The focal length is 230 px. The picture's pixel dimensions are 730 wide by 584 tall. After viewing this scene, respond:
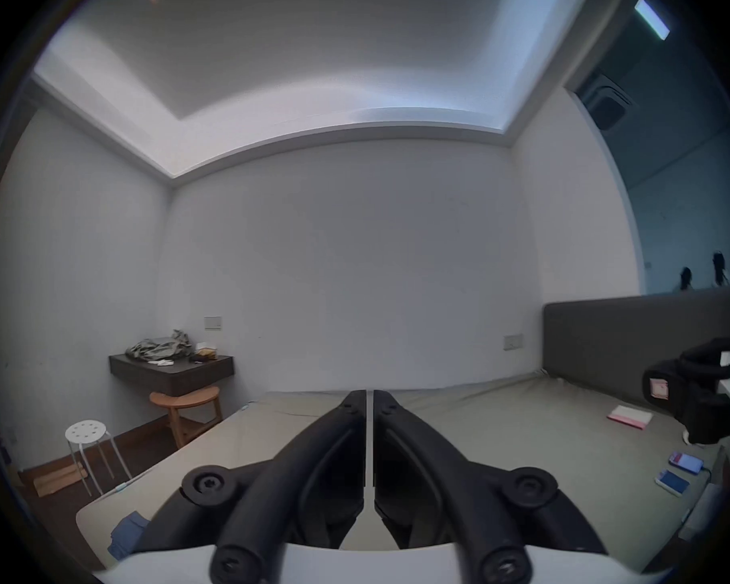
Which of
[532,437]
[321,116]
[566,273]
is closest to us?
[532,437]

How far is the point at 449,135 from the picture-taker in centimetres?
146.8

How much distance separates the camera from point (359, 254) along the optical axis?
57.98 inches

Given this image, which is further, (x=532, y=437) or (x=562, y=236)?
(x=562, y=236)

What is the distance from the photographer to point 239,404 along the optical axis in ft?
4.74

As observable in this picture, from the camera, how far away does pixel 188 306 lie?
153.4cm

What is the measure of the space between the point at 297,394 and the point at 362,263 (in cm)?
97.2

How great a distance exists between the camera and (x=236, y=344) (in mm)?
1481

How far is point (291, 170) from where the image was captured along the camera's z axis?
5.161 feet

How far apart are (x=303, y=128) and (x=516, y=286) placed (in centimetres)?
204.1

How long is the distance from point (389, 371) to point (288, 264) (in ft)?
3.19

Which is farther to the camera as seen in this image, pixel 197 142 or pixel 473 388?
pixel 197 142

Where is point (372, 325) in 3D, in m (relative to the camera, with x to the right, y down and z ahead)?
(0.046, 0.212, 1.428)

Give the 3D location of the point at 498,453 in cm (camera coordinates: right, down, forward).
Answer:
(46.8, 57.1, 57.9)

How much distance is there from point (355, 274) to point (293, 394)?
901mm

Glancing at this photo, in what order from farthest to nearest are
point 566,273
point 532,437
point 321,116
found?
point 321,116 > point 566,273 > point 532,437

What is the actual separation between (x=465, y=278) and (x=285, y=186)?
4.815 feet

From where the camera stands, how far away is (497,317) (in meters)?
1.38

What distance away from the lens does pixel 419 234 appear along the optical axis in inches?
57.57

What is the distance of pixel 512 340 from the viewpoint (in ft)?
4.46

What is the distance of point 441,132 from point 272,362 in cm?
214.0

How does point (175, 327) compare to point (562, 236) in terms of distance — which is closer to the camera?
point (562, 236)

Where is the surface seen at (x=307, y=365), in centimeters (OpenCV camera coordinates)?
(-38.1, 48.4, 143.3)
